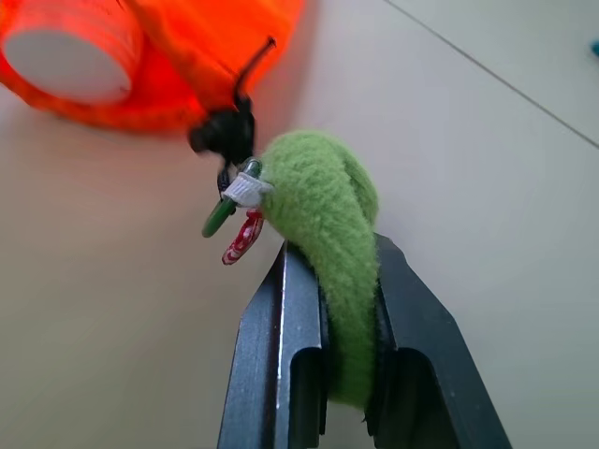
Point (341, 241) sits 6.9 cm from the camera.
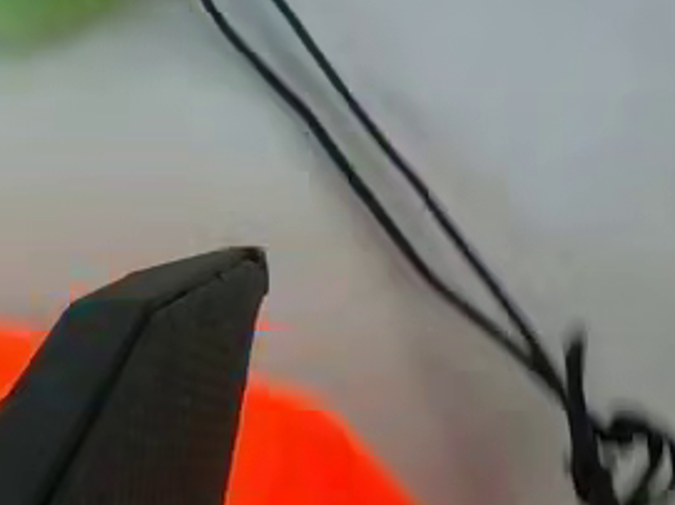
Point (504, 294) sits 18.8 cm from the camera.
